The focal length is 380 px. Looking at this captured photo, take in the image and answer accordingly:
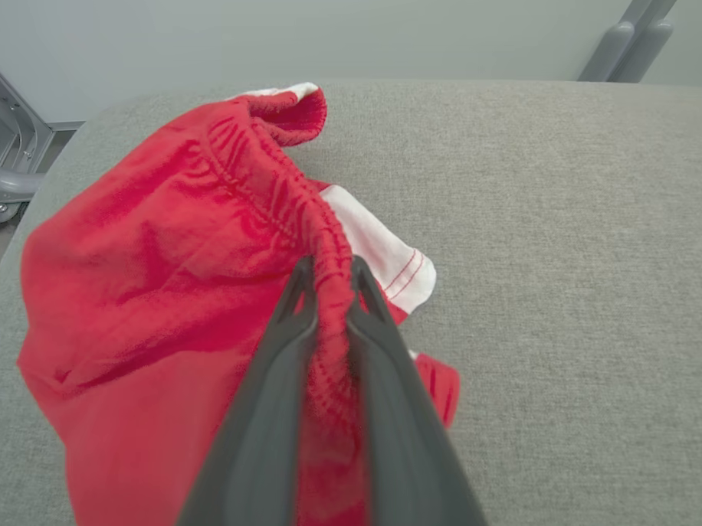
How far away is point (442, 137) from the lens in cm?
23.6

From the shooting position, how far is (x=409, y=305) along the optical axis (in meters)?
0.178

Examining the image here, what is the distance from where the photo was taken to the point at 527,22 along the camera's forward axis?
1.656 ft

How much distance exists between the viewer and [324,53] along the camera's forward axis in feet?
1.702

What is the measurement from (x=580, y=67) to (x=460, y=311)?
1.930 ft

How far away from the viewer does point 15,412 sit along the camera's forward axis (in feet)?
0.530

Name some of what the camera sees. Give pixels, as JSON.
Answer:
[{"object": "garment", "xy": [151, 290]}]

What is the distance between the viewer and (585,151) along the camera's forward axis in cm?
23.4

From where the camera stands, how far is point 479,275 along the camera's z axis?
19.1 cm

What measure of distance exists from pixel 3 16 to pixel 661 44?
0.916 metres

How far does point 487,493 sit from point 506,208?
137 millimetres

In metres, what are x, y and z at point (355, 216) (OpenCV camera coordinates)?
(0.002, -0.022, 0.178)

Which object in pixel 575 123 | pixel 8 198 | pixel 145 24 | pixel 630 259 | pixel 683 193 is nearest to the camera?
pixel 630 259

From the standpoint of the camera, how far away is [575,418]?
0.163m

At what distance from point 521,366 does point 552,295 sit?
0.131 ft

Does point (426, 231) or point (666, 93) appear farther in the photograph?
point (666, 93)

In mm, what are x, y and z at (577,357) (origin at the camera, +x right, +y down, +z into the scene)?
(100, 42, 174)

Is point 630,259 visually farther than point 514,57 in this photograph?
No
